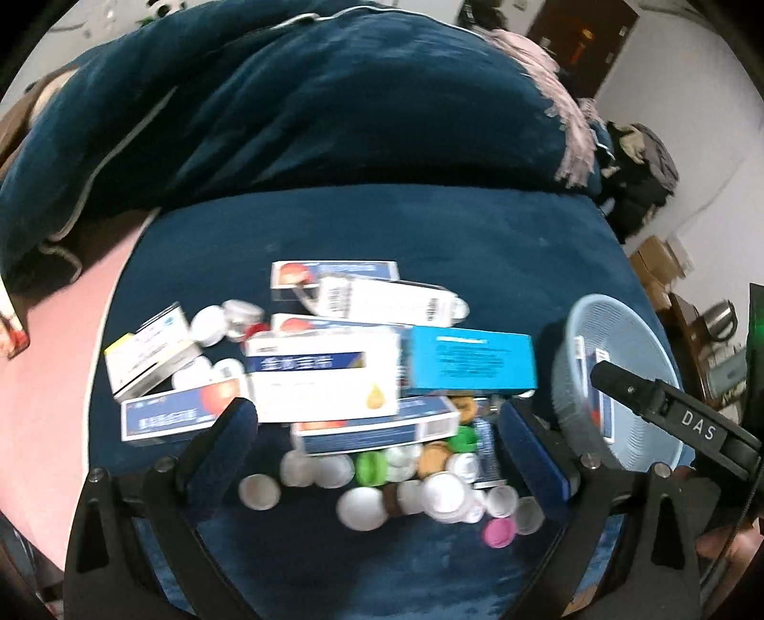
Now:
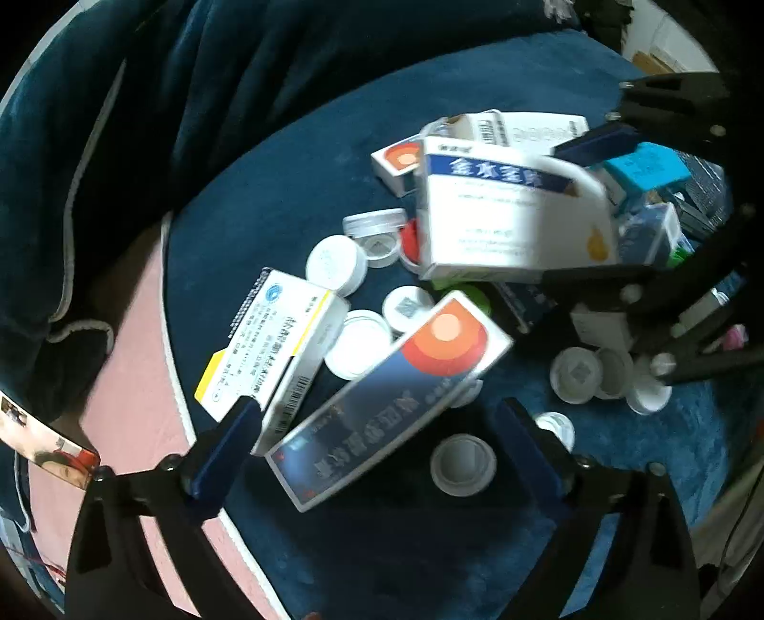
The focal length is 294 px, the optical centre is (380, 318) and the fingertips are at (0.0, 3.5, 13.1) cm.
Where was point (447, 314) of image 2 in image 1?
[229, 383]
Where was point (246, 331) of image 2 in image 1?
[146, 333]
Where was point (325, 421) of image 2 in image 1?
[154, 401]
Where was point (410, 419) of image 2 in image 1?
[186, 423]
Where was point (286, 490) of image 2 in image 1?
[122, 425]
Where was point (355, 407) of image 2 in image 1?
[168, 403]
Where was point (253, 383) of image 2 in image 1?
[134, 364]
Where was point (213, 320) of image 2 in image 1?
[137, 309]
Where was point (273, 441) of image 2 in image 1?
[130, 397]
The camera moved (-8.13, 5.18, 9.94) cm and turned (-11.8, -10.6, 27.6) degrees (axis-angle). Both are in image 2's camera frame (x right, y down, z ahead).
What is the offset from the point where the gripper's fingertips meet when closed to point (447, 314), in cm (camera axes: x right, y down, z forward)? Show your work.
Same point in image 1: (229, 383)
Lens distortion: too large to triangulate
Depth by eye ≈ 13.0 cm
Right of the camera = (x - centre x) · depth / focal length = (447 - 380) · 13.0 / 294 = 3.0 cm
Down from the camera = (y - centre y) · depth / focal length = (314 - 318) · 13.0 / 294 = -0.2 cm
From the fingertips = (right, down, depth) - fingertips = (3.0, -0.2, 13.0) - (0.0, 3.5, 13.1) = (3.0, -3.7, -0.1) cm
Between the fingers? no
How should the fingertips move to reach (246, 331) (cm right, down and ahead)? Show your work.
Same point in image 1: (146, 333)
Lens distortion: too large to triangulate
Depth by eye ≈ 16.2 cm
Right of the camera ≈ -8.0 cm
Down from the camera ≈ 0.8 cm
From the fingertips = (right, down, depth) - fingertips = (-8.0, 0.8, 16.2) - (0.0, 3.5, 13.1) = (-8.0, -2.7, 3.1) cm
Between the fingers? no
